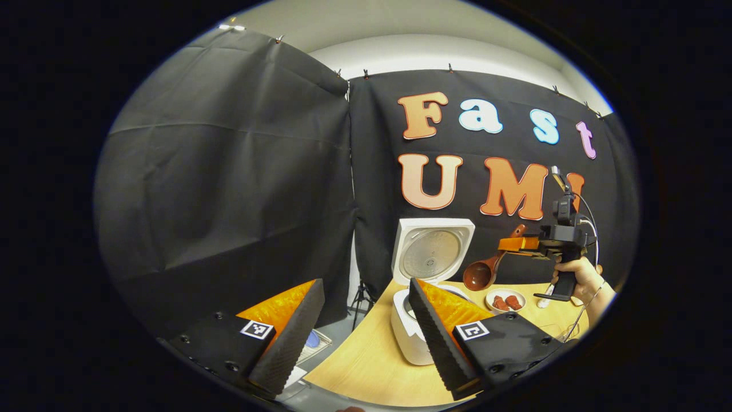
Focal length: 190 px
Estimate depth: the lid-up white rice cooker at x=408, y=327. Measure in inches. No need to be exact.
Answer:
13 inches
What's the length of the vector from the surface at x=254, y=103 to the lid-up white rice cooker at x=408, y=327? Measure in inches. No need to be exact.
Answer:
36 inches
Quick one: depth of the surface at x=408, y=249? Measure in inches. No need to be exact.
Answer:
18 inches
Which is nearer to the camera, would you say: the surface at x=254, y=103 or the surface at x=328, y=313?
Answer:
the surface at x=254, y=103
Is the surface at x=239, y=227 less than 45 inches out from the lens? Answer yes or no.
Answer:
yes
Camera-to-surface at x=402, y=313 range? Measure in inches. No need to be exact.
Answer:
16 inches
